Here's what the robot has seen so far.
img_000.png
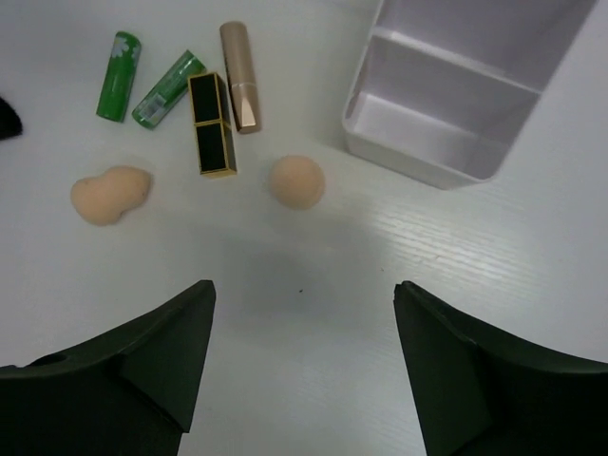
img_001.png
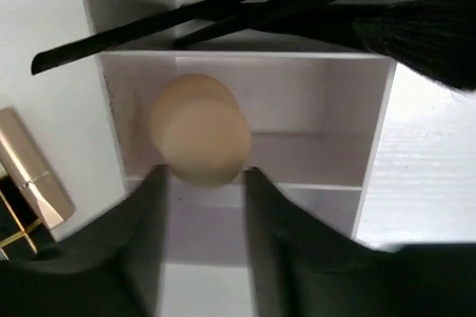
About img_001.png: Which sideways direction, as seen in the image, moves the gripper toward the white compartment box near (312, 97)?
Right.
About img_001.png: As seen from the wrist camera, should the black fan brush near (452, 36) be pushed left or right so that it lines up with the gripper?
Left.
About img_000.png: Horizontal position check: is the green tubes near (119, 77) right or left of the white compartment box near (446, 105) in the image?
Left.
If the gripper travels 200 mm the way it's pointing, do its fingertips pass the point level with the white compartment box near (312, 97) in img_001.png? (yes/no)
Yes.
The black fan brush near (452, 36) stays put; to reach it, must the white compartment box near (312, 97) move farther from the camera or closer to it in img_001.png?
Closer.
